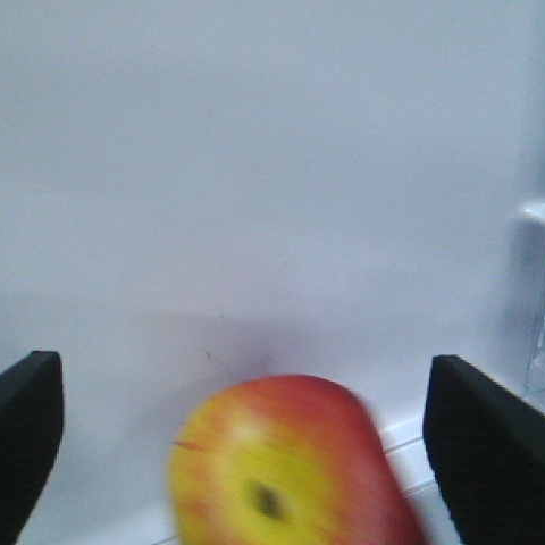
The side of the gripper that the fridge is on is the left.
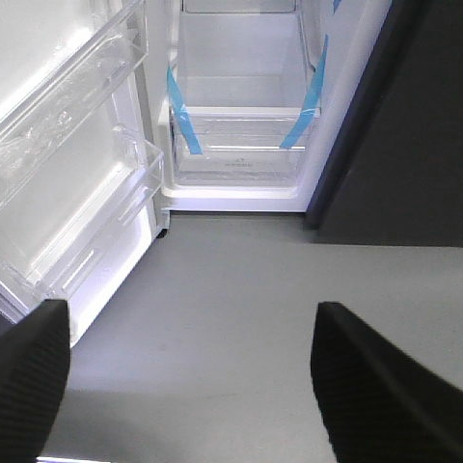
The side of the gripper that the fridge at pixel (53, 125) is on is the left.
